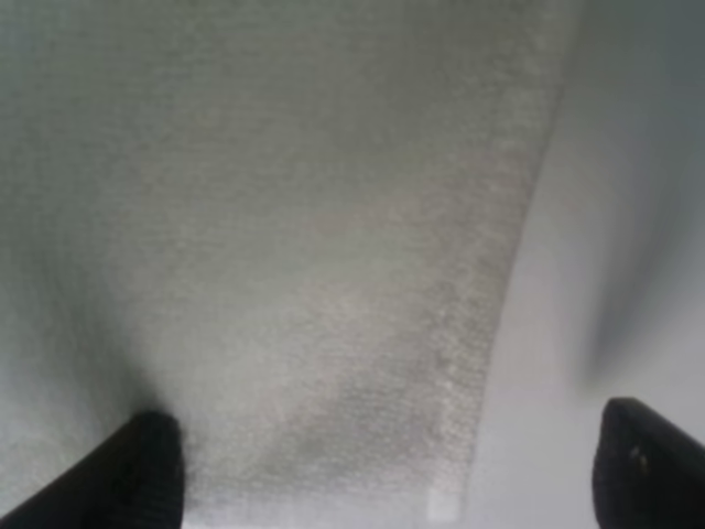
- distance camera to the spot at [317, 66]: 95 millimeters
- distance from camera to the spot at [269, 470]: 128 millimeters
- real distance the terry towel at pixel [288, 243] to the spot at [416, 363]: 33 millimeters
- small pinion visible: false
